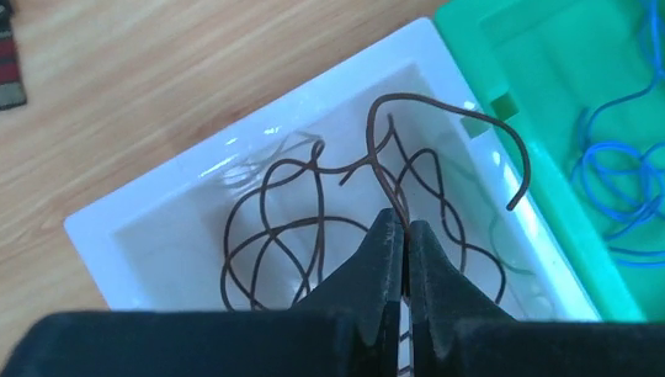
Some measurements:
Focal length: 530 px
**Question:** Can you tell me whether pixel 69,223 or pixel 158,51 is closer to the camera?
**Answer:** pixel 69,223

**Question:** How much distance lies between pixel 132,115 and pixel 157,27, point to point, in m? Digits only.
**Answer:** 0.039

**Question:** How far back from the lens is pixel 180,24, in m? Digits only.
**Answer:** 0.236

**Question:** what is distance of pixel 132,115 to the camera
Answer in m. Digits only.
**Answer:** 0.239

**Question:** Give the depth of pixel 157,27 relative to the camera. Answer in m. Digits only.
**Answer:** 0.237

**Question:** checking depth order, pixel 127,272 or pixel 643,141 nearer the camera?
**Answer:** pixel 127,272

